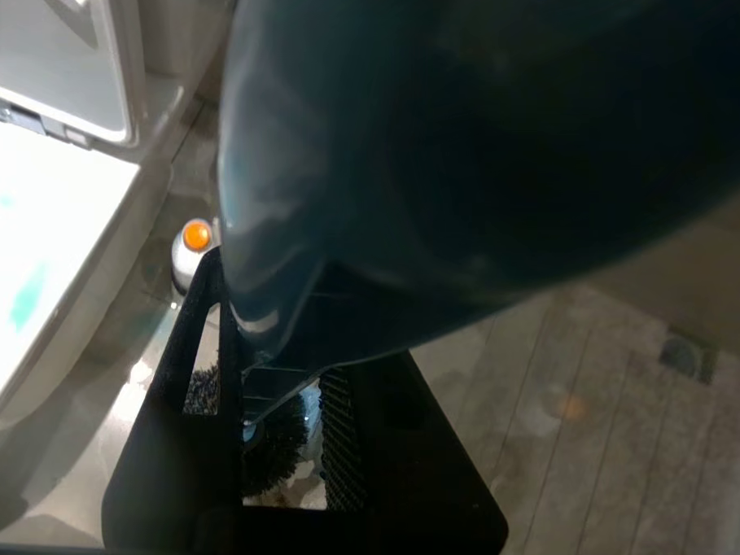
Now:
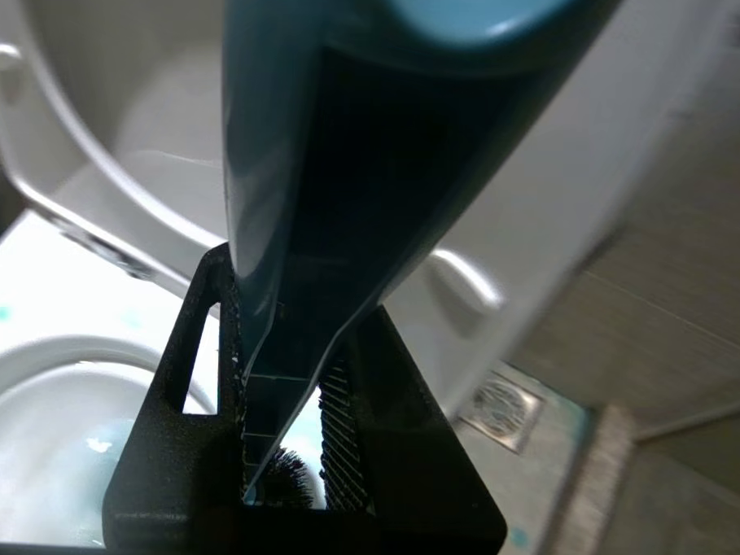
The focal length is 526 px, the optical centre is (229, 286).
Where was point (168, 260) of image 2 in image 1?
out of view
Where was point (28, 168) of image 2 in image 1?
out of view
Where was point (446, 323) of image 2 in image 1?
[79, 31]
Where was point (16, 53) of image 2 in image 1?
out of view
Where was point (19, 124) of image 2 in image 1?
out of view
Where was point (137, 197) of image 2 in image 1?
out of view
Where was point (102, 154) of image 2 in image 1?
out of view
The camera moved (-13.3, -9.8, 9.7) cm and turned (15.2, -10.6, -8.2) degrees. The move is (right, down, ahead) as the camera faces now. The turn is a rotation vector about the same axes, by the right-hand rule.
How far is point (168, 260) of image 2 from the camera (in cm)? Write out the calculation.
Same point in image 1: out of view, so can't triangulate
Depth ≈ 41.1 cm
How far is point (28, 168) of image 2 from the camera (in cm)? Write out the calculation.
Same point in image 1: out of view, so can't triangulate
Depth ≈ 43.3 cm
